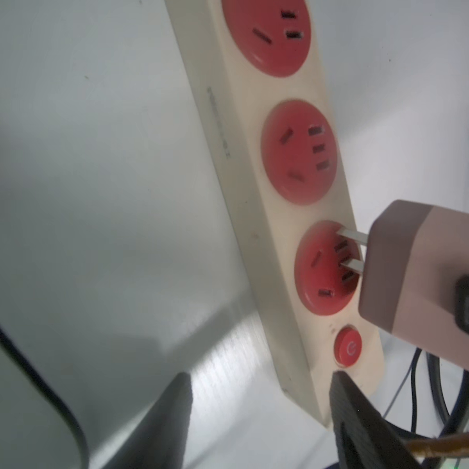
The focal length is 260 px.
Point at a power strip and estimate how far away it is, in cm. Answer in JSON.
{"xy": [246, 43], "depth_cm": 8.6}
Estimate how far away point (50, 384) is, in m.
0.084
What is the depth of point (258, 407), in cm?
12.5
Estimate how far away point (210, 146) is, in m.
0.109
